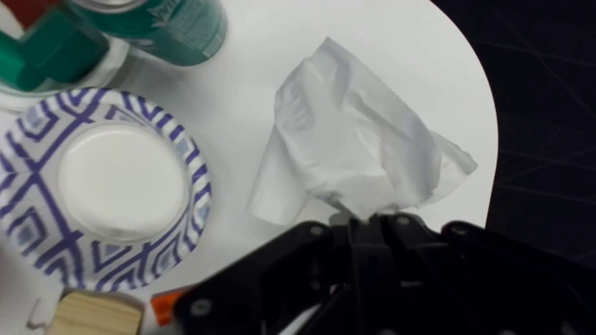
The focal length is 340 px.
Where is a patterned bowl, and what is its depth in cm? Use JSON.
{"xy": [106, 186], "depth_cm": 27.4}
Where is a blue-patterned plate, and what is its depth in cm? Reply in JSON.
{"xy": [96, 263], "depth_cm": 25.9}
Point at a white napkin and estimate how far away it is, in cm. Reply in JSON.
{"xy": [355, 154], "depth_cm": 14.1}
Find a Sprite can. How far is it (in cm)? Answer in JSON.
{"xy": [174, 28], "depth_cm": 17.6}
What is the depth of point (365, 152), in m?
0.14
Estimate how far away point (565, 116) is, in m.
1.12
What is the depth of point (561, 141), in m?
1.13
